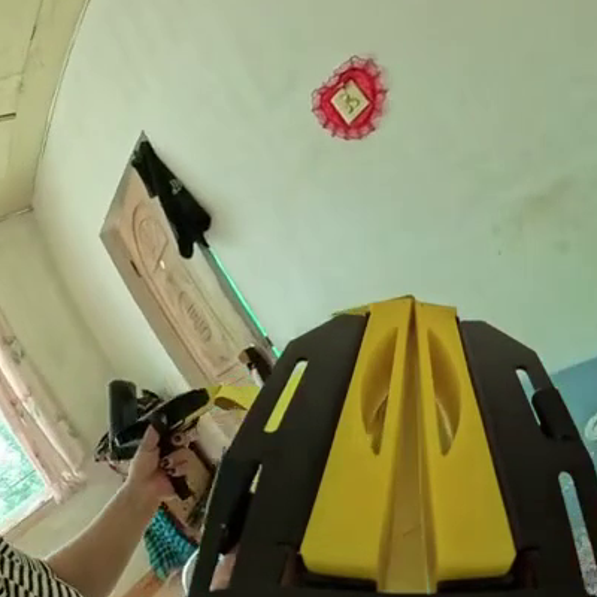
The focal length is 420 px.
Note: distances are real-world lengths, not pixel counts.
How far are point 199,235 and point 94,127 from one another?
3.810 ft

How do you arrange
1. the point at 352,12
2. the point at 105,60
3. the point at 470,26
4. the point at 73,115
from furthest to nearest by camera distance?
the point at 73,115 > the point at 105,60 > the point at 352,12 > the point at 470,26

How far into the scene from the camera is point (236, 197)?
189.4cm

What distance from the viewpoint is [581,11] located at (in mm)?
784

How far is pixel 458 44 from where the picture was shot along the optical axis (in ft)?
3.42

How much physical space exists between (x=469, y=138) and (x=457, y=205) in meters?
0.22

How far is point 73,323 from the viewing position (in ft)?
12.31

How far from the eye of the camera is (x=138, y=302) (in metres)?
2.94

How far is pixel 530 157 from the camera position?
1.03 meters

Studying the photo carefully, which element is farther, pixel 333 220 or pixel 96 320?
pixel 96 320

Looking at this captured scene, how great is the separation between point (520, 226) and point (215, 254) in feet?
4.90

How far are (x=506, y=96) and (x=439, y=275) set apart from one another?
2.045ft

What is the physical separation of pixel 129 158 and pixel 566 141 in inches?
88.26

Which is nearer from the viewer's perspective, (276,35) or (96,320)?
(276,35)

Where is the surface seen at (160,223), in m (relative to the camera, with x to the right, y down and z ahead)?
(-0.835, -0.443, 2.485)

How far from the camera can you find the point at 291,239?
1.76 meters

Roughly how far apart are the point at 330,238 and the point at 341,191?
19.2 cm

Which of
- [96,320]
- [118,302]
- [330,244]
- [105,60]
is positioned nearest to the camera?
[330,244]

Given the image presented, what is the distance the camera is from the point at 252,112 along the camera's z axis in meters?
1.64

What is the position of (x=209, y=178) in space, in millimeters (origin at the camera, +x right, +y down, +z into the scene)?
(-433, -558, 1960)

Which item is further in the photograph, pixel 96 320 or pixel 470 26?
pixel 96 320

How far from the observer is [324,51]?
133.4cm

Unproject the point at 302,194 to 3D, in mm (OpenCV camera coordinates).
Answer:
(5, -405, 1638)
